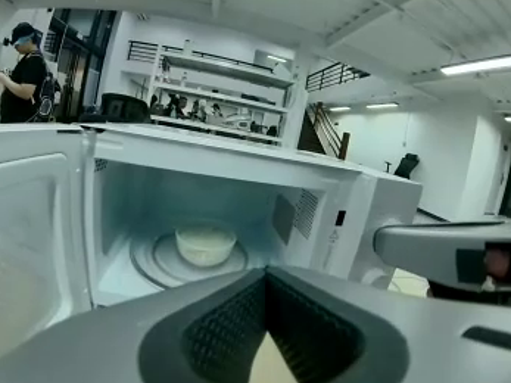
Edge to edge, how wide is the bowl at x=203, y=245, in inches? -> 3.5 in
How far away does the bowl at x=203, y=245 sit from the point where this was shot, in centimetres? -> 32.9 cm
